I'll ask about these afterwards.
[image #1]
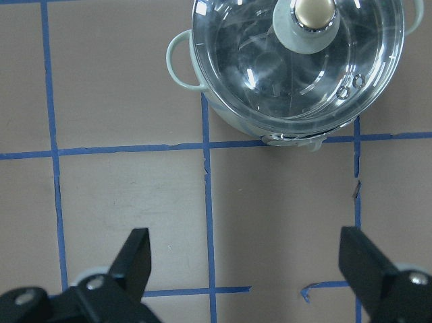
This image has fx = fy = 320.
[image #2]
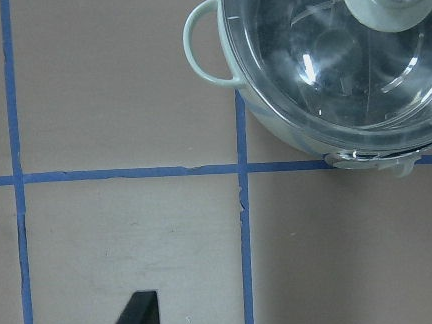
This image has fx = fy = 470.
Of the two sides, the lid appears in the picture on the right.
